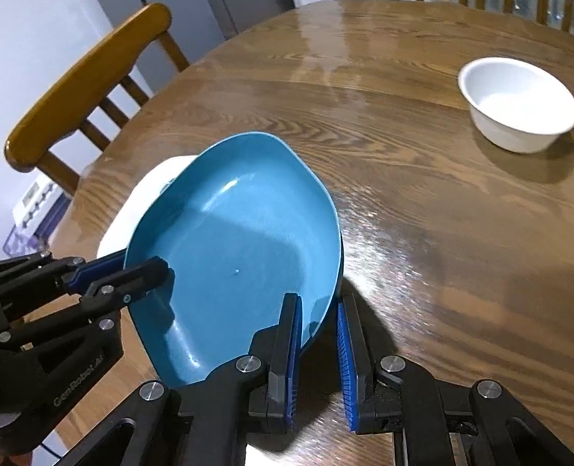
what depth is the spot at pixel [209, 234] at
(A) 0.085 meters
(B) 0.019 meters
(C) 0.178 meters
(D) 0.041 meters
C
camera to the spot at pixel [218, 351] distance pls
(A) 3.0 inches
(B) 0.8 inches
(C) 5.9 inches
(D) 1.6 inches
C
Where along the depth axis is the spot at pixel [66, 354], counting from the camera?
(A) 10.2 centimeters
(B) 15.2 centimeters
A
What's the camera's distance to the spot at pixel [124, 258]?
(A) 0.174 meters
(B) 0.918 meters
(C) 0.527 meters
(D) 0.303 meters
A
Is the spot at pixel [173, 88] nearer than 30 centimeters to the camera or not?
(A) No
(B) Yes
A
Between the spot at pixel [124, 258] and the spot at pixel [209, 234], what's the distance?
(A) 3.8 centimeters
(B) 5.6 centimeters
B
